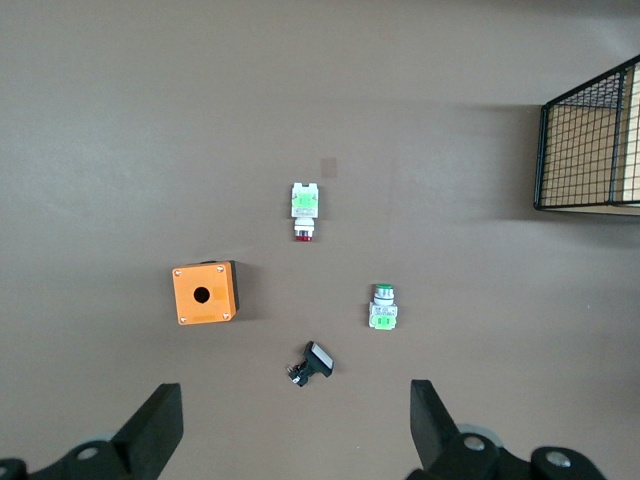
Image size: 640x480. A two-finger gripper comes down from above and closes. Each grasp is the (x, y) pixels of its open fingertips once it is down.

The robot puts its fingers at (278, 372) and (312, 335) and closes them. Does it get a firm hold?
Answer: No

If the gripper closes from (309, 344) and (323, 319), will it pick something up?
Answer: No

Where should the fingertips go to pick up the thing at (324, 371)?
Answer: [[295, 353], [335, 375]]

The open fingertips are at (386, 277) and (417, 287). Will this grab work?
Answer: No

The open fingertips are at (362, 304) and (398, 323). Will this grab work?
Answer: Yes

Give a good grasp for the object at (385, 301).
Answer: [[363, 302], [401, 307]]

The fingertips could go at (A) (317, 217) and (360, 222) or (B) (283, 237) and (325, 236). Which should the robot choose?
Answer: B

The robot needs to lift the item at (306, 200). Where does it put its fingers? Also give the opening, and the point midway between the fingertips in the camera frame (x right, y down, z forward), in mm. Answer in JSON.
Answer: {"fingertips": [[286, 212], [323, 213]], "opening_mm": 54, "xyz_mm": [-27, -46, 569]}

